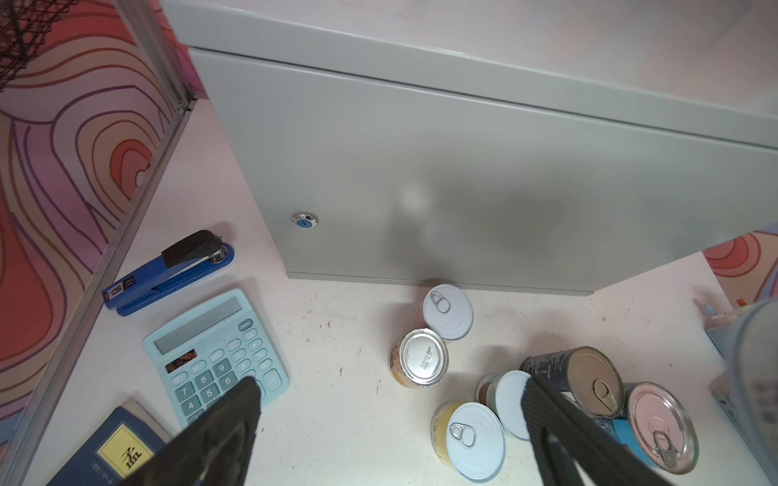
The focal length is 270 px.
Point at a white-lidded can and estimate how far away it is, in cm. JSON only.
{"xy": [444, 312], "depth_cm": 38.5}
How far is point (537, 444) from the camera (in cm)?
8.5
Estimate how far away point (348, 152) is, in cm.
20.1
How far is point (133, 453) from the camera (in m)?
0.300
